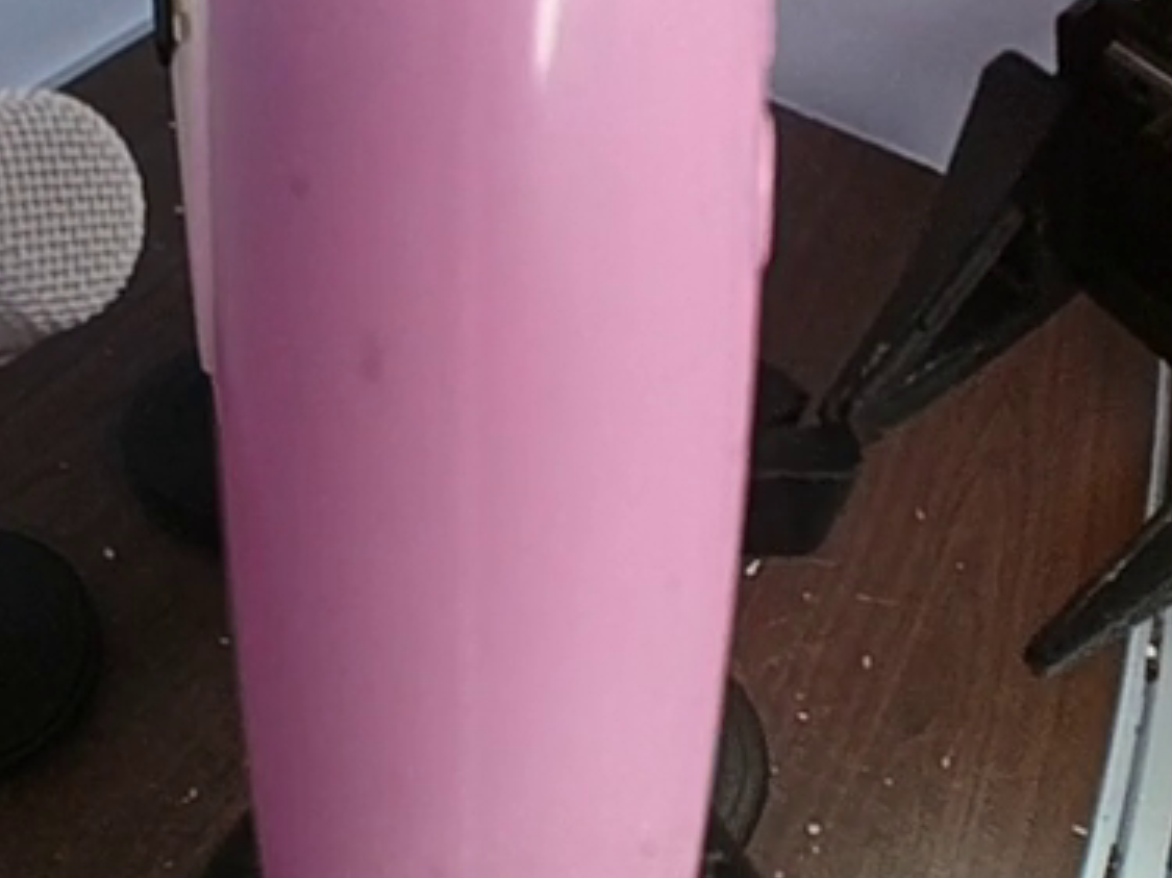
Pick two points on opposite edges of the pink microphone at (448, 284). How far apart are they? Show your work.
Physical span: about 3.0 cm
Opposite edges: (217, 284), (754, 284)
Span in the image = 754 - 217 = 537 px
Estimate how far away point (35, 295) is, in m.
0.16
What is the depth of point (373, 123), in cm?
4.9
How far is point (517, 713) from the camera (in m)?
0.06
